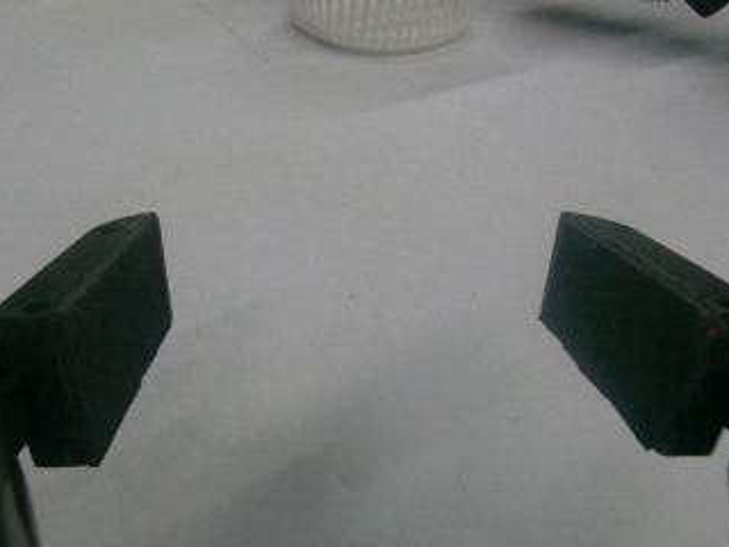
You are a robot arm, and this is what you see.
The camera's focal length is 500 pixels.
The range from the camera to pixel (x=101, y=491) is 4.5 inches.
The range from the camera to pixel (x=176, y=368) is 5.6 inches.
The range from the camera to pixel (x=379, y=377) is 5.9 inches.
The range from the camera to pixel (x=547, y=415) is 5.8 inches.
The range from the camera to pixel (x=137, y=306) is 3.5 inches.
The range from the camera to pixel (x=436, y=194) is 8.4 inches.
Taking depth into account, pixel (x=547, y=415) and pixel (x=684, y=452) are 2.8 inches apart.
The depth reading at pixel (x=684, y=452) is 3.1 inches.
